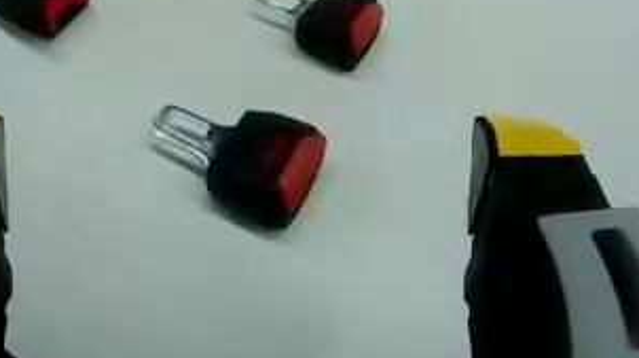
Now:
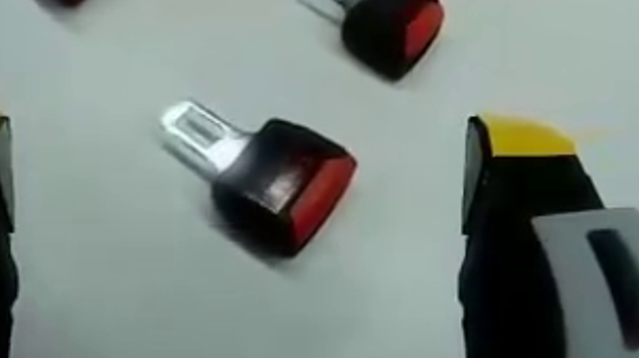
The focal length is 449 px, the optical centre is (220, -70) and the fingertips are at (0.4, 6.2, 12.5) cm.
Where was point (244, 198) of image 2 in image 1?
[234, 179]
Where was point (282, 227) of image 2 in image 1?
[272, 200]
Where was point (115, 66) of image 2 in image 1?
[97, 86]
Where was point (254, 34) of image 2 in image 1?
[218, 46]
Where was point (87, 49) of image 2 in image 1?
[68, 75]
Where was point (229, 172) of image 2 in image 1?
[217, 161]
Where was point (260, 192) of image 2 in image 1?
[248, 172]
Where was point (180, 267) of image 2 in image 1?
[176, 249]
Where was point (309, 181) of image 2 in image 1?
[290, 157]
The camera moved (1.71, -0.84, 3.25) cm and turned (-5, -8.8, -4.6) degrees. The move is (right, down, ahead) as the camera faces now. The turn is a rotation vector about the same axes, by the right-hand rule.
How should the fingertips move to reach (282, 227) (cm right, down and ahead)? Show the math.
Match in image 1: (272, 200)
Lens distortion: too large to triangulate
Depth by eye ≈ 14.4 cm
Right of the camera ≈ 2.4 cm
Down from the camera ≈ 11.4 cm
Offset = (right, down, depth) − fingertips = (2.4, 11.4, 14.4) − (0.4, 6.2, 12.5) = (2.0, 5.2, 1.9) cm
Would closing now pinch that exact spot? no
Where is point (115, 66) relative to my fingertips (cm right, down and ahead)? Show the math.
Match in image 1: (97, 86)
Lens distortion: too large to triangulate
Depth by eye ≈ 23.7 cm
Right of the camera ≈ -5.9 cm
Down from the camera ≈ 7.6 cm
Offset = (right, down, depth) − fingertips = (-5.9, 7.6, 23.7) − (0.4, 6.2, 12.5) = (-6.3, 1.4, 11.2) cm
Would closing now pinch that exact spot? no
